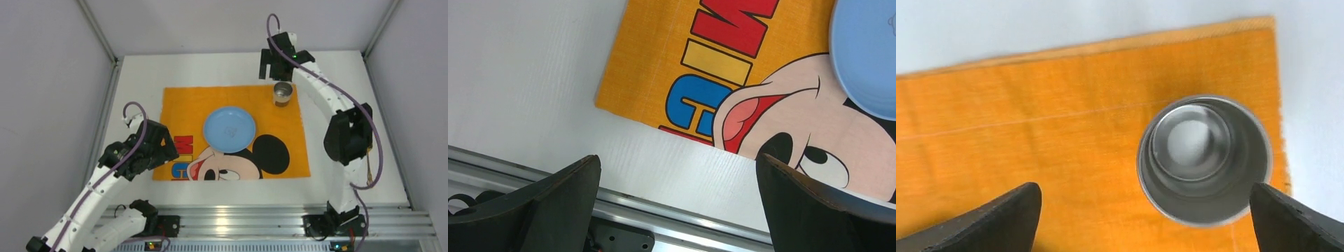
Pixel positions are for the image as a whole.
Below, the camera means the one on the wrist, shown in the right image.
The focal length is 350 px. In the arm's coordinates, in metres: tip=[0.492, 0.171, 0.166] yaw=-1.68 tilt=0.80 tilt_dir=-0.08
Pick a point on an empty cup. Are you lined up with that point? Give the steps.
Empty cup: at (1205, 158)
Where the gripper would land if lowered straight down: (1149, 164)
Gap right in the picture ≈ 0.044 m
Gap up in the picture ≈ -0.002 m
Picture right, in the arm's axes = (cos(yaw), sin(yaw)) = (cos(-1.68), sin(-1.68)) = (-0.109, -0.994)
Picture up, in the arm's axes = (-sin(yaw), cos(yaw)) = (0.994, -0.109)
Move = gap right × picture right + gap up × picture up = 0.044 × (-0.109, -0.994) + (-0.002) × (0.994, -0.109) = (-0.007, -0.044) m
Goal = tip + move = (0.492, 0.171) + (-0.007, -0.044) = (0.485, 0.127) m
Length of the move = √((-0.007)² + (-0.044)²) = 0.045 m
Lined up (within 0.02 m)? 0.045 ≥ 0.02, so no
